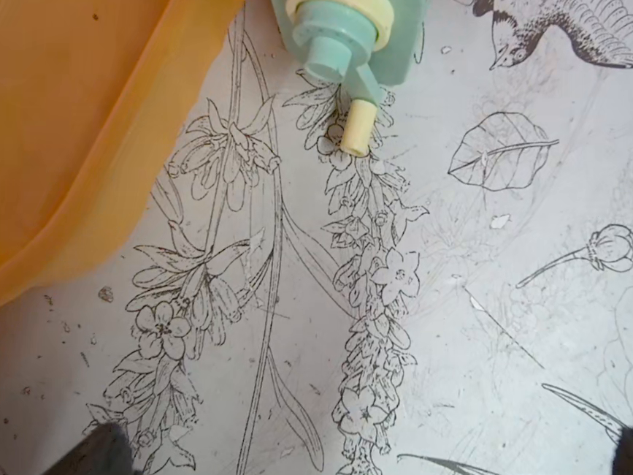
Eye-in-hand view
Depth to the spot at (211, 245), please. Round it. -> 21 cm
How far is the spot at (545, 152) from me, looking through this camera? Round it. -> 20 cm
what's the real distance the spot at (545, 152) to the spot at (348, 180)
Round it. -> 9 cm
distance from the spot at (211, 245) to the spot at (85, 376)? Round it. -> 6 cm
